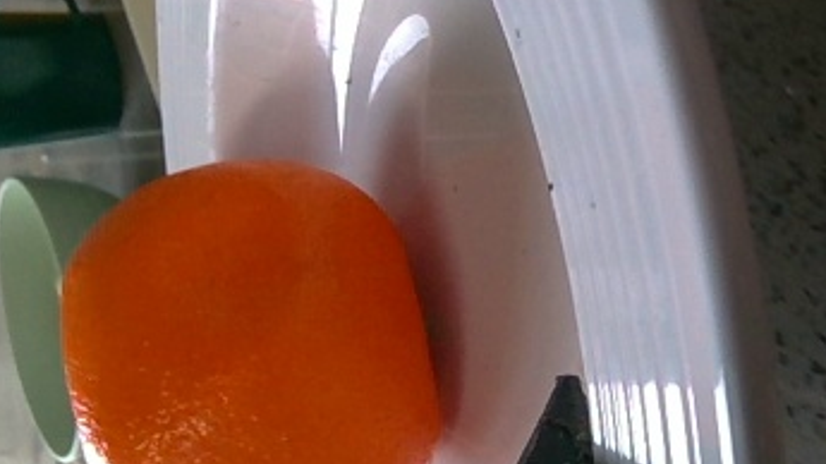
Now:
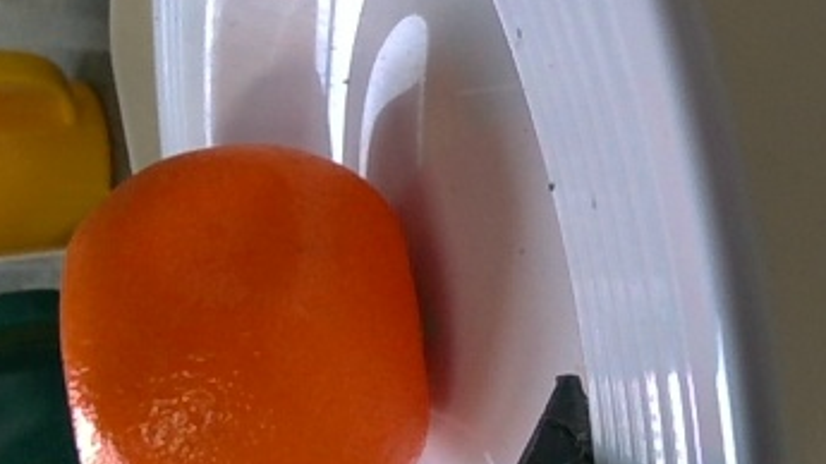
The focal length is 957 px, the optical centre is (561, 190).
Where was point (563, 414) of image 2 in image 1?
on the gripper
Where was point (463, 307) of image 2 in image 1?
moved
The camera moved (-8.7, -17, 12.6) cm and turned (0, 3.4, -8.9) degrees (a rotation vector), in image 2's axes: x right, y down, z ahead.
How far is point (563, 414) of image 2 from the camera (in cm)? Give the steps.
Same point in image 1: it moves with the camera, so can't triangulate
Depth by eye: about 9.1 cm
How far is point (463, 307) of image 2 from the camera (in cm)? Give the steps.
Same point in image 1: it moved, so can't triangulate
Depth by eye: about 15.8 cm
